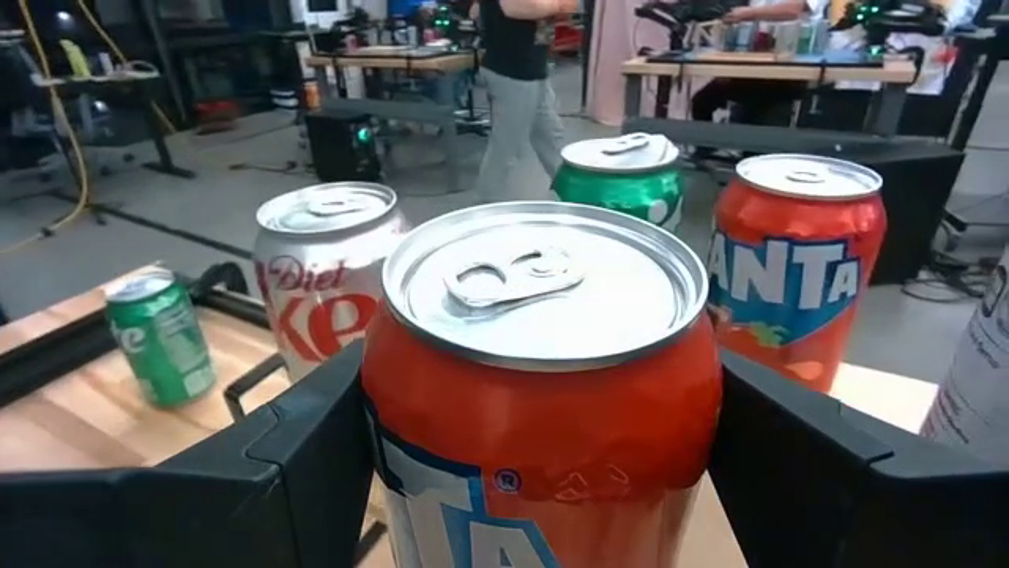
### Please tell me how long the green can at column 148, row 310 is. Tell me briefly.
Best guess, 0.126 meters.

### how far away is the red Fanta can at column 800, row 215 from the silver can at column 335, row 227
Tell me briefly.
About 0.174 meters, straight-line.

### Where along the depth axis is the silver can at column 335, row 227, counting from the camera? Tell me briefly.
0.183 meters from the camera.

